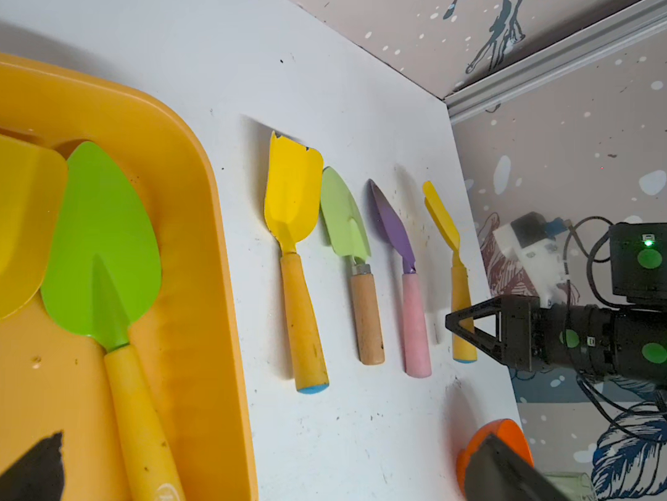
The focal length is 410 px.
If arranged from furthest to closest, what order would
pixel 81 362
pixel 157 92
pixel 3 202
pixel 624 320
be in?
pixel 624 320 → pixel 157 92 → pixel 81 362 → pixel 3 202

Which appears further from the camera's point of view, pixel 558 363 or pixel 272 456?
pixel 558 363

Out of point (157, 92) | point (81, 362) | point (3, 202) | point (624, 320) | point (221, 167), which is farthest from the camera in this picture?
point (624, 320)

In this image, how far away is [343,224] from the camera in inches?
16.60

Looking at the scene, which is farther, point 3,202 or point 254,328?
point 254,328

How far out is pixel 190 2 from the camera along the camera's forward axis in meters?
0.34

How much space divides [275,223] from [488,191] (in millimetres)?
572

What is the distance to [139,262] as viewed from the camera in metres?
0.23

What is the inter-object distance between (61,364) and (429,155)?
581mm

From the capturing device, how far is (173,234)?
247 millimetres

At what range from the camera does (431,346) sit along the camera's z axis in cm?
53.2

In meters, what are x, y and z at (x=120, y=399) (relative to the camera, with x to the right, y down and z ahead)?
(-0.112, 0.073, 0.209)

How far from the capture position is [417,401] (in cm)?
47.9

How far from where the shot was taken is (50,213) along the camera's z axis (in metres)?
0.19

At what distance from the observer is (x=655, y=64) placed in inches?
26.38

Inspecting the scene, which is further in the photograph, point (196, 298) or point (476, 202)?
point (476, 202)

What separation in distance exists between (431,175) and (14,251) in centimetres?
57.1

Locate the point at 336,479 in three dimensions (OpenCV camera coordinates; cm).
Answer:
(-0.1, 17.3, 35.5)

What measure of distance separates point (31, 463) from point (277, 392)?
253 mm

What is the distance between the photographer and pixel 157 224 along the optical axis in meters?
0.26

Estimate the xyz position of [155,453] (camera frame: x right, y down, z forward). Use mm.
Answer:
(-91, 96, 206)

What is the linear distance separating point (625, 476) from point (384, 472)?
0.48 m

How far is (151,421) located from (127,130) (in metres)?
0.15
